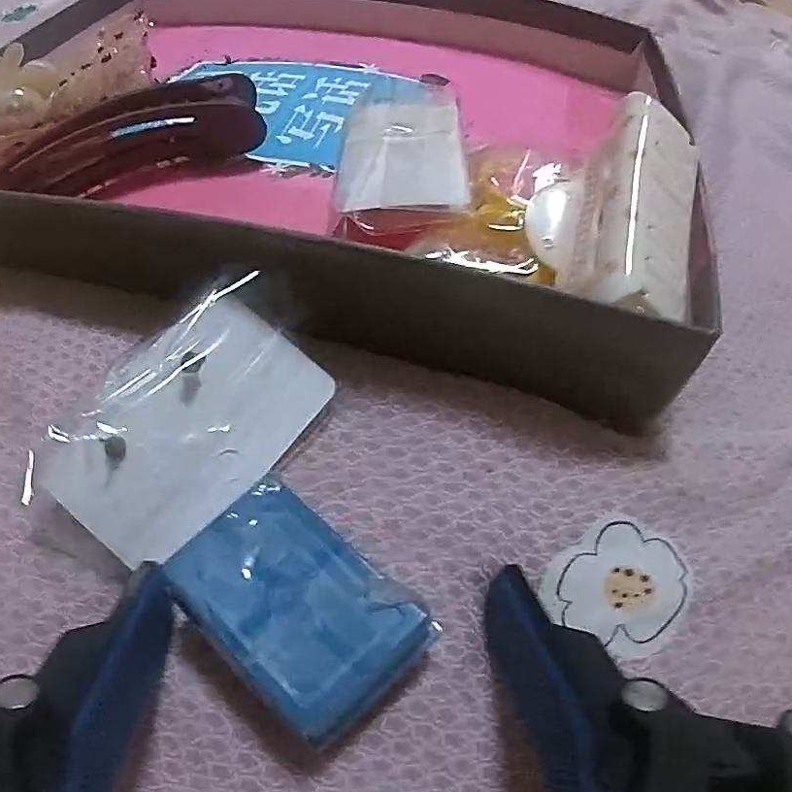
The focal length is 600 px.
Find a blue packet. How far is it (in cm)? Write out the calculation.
Pixel: (300, 613)
Opposite edges: (235, 669), (354, 550)
Size in pixels = √((354 - 235)² + (669 - 550)²) = 168 px
True size ≈ 2.9 cm
Distance = focal length · true size / size in pixels = 600 · 2.9 / 168 = 10.4 cm
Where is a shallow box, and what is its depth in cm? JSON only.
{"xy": [613, 364], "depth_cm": 12.7}
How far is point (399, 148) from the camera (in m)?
0.174
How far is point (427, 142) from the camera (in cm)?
17.5
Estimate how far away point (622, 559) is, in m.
0.119
